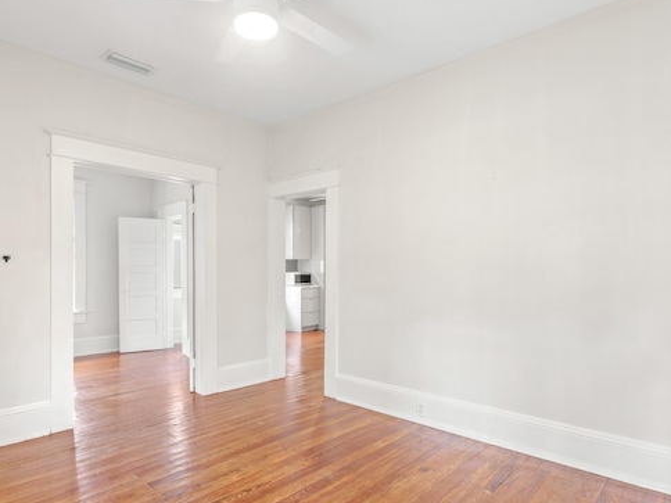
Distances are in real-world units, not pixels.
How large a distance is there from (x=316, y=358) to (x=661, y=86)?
4760mm

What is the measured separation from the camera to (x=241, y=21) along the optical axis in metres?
2.27

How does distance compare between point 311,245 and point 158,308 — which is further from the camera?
point 311,245

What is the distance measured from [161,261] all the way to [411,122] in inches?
185

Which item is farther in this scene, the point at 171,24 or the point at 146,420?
the point at 146,420

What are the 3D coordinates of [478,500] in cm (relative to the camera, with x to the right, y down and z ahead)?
(79, 137, 225)

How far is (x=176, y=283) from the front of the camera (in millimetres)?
7432

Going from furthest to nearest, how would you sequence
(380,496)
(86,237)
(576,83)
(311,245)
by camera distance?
(311,245), (86,237), (576,83), (380,496)

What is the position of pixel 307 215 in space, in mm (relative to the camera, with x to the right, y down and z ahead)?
(-606, -758, 8888)

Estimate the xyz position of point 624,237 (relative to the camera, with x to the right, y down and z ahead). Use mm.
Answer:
(1758, -82, 2556)

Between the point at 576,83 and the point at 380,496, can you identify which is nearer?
the point at 380,496

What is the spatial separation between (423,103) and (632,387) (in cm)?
253

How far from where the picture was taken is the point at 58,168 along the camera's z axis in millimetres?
3274

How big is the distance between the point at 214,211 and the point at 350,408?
237 centimetres

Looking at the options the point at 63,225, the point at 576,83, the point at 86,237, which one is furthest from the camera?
the point at 86,237

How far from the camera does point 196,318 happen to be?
422 cm

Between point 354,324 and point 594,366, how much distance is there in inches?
78.0

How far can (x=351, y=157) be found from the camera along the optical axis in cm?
404

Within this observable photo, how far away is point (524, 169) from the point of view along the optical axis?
2977mm

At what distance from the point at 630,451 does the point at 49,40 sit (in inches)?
186

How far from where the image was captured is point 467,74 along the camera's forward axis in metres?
3.28

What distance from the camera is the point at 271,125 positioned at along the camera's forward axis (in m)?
4.77

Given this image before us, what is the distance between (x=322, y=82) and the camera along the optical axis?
3.68 meters
